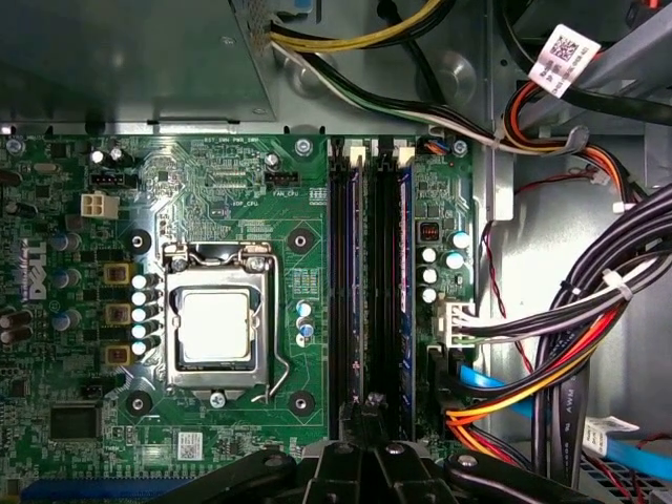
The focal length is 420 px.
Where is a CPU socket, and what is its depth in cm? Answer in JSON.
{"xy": [223, 310], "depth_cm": 18.7}
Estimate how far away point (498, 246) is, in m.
0.208
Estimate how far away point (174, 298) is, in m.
0.187
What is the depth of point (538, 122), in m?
0.163
